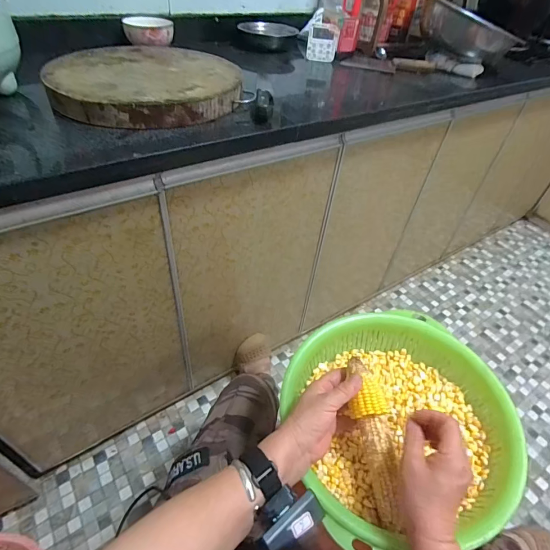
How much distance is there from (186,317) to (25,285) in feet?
1.111

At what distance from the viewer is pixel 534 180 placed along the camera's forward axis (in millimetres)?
1649

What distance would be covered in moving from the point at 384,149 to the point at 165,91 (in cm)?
51.6

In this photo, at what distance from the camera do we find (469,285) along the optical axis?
4.956 feet

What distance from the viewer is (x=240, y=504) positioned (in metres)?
0.353

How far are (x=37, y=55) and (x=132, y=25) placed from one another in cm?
20.3

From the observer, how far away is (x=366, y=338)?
59.9 centimetres

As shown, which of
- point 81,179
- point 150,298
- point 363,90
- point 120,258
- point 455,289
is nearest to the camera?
point 81,179

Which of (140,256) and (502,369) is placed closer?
(140,256)

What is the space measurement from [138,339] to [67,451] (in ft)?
1.435

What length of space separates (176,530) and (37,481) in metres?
0.808

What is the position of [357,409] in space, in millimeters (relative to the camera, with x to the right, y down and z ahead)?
(103, 167, 441)

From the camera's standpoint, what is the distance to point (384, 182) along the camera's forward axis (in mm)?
930

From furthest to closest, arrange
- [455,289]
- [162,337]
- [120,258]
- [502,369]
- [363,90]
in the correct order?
[455,289], [502,369], [363,90], [162,337], [120,258]

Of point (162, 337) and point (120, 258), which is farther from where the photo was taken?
point (162, 337)

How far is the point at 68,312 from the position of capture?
619 mm

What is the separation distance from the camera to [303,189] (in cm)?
76.9

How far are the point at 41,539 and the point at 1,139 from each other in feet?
2.858

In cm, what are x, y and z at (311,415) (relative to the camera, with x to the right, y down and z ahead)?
(4.3, 16.7, 42.0)

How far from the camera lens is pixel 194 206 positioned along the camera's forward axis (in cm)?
63.5

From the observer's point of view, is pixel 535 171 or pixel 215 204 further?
pixel 535 171

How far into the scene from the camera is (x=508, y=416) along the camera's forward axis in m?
0.474

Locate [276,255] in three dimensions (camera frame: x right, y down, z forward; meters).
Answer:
(0.003, -0.048, 0.875)
